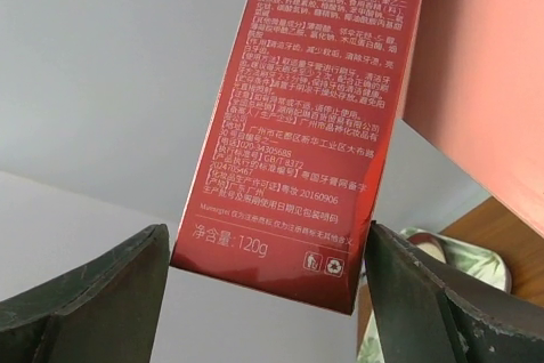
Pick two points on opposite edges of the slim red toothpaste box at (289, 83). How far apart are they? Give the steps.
Physical span ≈ 5.3 cm
Opposite edges: (227, 69), (396, 107)
Apparent span = sqrt((396 - 227)^2 + (107 - 69)^2) = 173 px
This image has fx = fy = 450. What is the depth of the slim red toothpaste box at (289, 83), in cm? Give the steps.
Depth = focal length * physical span / apparent span = 450 * 5.3 / 173 = 13.8 cm
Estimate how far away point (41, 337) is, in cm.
6.8
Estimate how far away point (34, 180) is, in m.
0.900
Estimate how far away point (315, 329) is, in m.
0.943
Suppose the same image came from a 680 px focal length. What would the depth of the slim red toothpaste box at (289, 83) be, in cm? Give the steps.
Depth = focal length * physical span / apparent span = 680 * 5.3 / 173 = 20.8 cm
